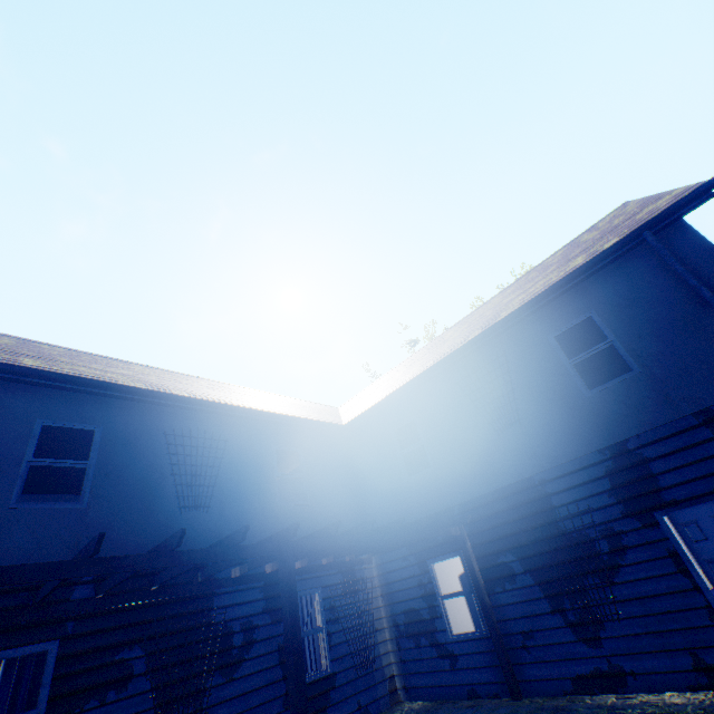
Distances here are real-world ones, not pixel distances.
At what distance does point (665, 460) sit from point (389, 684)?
785 centimetres

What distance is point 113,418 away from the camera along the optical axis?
24.7 feet

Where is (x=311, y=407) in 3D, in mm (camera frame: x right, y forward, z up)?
(-1978, 15625, -2222)

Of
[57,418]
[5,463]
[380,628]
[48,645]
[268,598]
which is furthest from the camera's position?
[380,628]

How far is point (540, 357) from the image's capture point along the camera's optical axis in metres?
8.11

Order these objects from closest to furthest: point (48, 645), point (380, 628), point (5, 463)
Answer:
point (48, 645), point (5, 463), point (380, 628)

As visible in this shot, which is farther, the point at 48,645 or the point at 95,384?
the point at 95,384

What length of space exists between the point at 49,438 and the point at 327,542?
24.3 ft

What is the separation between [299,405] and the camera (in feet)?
49.3

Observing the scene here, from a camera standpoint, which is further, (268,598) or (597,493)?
(268,598)

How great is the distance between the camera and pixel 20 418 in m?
6.48

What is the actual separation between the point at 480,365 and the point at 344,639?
7289 millimetres

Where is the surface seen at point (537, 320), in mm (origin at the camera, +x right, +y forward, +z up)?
(4235, 8391, 852)

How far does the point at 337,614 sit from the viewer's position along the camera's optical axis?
8516mm

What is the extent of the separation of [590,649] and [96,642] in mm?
8204

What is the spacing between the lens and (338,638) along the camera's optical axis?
8219 mm

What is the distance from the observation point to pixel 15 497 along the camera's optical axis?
5.87 metres

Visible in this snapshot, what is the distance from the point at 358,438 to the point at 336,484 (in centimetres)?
164

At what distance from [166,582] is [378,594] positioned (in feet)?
18.1

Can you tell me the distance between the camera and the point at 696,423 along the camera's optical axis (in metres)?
5.98

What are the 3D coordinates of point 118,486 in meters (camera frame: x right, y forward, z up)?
(-4.62, 6.93, -2.52)

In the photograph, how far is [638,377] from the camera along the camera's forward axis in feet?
22.0

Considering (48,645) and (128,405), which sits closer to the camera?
(48,645)
